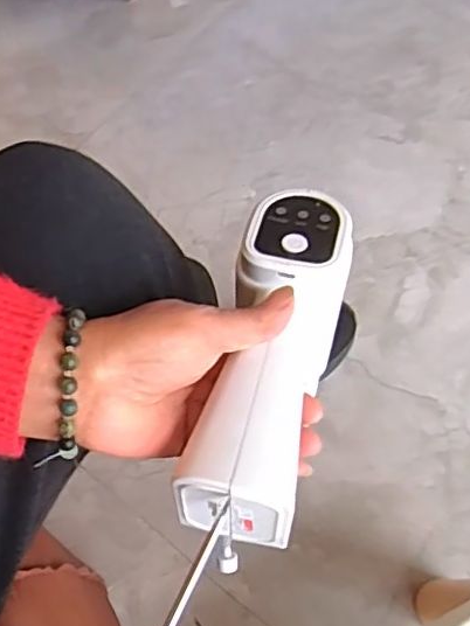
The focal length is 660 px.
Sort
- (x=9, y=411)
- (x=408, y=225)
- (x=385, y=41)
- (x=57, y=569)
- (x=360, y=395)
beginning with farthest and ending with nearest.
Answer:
(x=385, y=41), (x=408, y=225), (x=360, y=395), (x=57, y=569), (x=9, y=411)

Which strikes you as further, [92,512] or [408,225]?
[408,225]

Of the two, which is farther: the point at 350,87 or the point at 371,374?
the point at 350,87

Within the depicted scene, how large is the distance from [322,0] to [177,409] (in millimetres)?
879

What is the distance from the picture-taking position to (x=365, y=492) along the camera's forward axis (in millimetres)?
741

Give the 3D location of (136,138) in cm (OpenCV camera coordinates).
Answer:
(-13.1, -22.2, 91.0)

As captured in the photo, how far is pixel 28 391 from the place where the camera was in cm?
27.9

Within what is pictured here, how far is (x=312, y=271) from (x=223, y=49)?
0.729m

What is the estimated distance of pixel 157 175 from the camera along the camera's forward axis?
0.886m

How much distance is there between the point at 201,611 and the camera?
0.670 metres

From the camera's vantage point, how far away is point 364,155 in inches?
36.60

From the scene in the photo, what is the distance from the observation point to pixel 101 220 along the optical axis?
1.094ft

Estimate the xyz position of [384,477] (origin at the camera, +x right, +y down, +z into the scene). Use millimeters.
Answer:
(170, 190, 749)

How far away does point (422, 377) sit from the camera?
2.626ft

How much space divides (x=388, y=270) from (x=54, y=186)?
1.989ft

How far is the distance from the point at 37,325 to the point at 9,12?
0.863m

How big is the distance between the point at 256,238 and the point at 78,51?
73.2cm

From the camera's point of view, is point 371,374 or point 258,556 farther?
point 371,374

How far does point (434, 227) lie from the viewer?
35.12 inches

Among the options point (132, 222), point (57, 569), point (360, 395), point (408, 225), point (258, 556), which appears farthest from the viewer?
point (408, 225)

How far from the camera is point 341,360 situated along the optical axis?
798 millimetres

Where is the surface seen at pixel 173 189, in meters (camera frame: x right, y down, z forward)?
(-0.080, -0.152, 0.881)

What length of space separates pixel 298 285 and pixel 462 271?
57.8 centimetres
